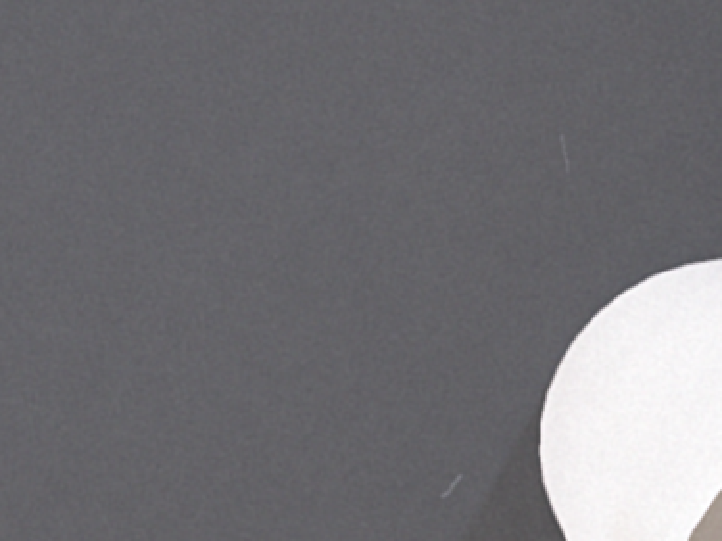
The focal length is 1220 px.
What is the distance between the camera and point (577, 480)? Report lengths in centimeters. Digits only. 24.7
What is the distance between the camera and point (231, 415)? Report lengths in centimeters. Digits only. 29.8
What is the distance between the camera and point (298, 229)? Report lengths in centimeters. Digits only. 29.2
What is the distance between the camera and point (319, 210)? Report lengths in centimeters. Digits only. 29.1
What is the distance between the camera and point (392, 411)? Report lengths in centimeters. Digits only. 29.8
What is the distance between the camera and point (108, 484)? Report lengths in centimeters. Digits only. 30.1
